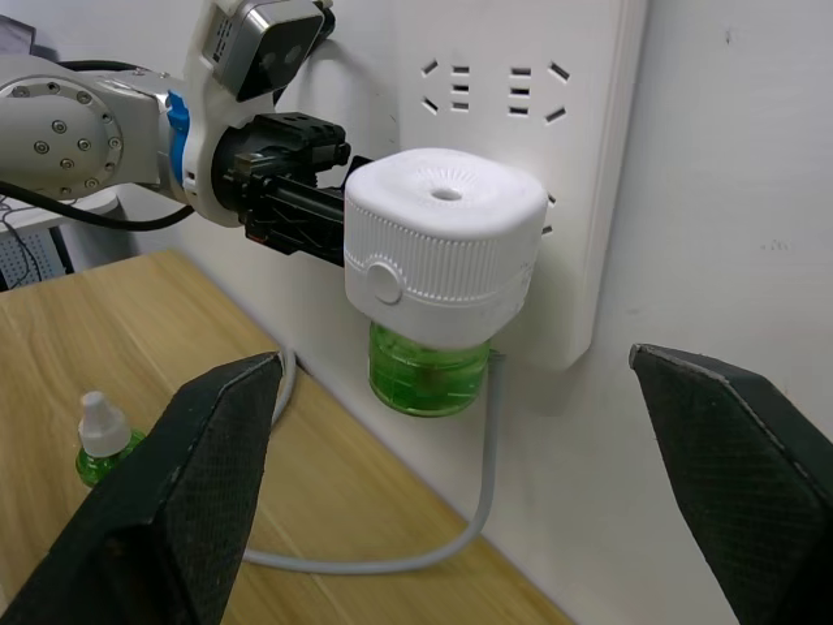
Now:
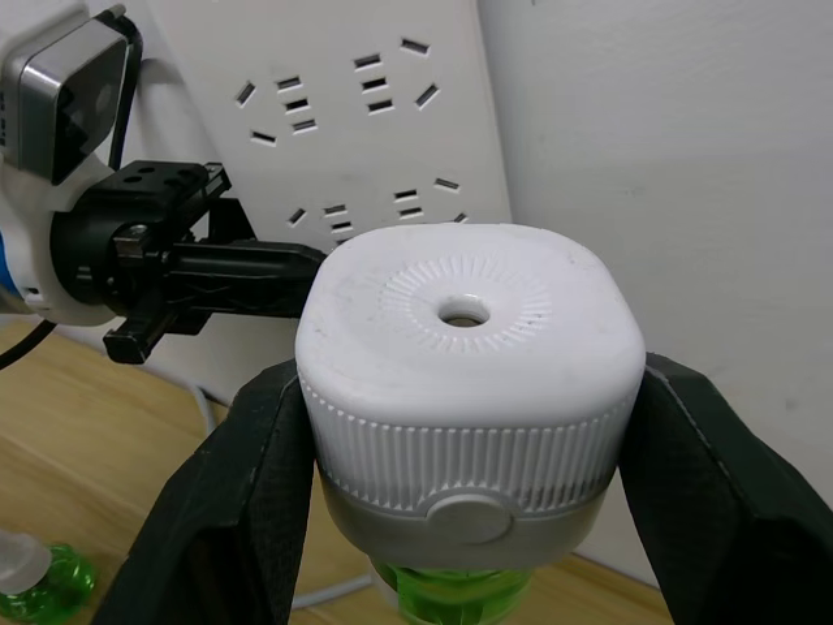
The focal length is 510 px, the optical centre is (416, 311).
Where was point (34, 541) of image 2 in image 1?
[123, 418]
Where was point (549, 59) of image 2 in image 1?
[685, 110]
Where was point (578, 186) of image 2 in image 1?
[683, 238]
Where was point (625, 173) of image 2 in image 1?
[734, 236]
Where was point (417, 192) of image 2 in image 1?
hidden
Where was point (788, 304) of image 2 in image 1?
out of view
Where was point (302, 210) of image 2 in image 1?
hidden
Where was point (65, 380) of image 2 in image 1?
[190, 308]
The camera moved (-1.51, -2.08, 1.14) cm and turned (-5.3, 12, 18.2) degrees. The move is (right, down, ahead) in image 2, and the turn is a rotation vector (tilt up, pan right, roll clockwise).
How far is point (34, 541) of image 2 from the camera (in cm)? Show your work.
In image 1: (123, 418)
Lens distortion: small
With the camera's turn undone = (123, 418) rotated by (5.3, -12, -18.2) degrees = (22, 497)
Parallax in y = 497 − 541 = -44 px
Pixels from centre = 497 − 311 = 186 px
Depth = (focal length × move down − pixels from centre × move ahead) ÷ parallax = (510 × (-2.08) − 186 × 1.14) ÷ (-44) = (-1060.8 − 212.04) ÷ (-44) = -1272.84 ÷ (-44) = 28.9 cm
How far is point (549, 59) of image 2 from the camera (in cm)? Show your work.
In image 1: (685, 110)
Lens distortion: small
With the camera's turn undone = (685, 110) rotated by (5.3, -12, -18.2) degrees = (492, 13)
Parallax in x = 492 − 549 = -57 px
Pixels from centre = 492 − 416 = 76 px
Depth = (focal length × move right − pixels from centre × move ahead) ÷ parallax = (510 × (-1.51) − 76 × 1.14) ÷ (-57) = (-770.1 − 86.64) ÷ (-57) = -856.74 ÷ (-57) = 15.0 cm
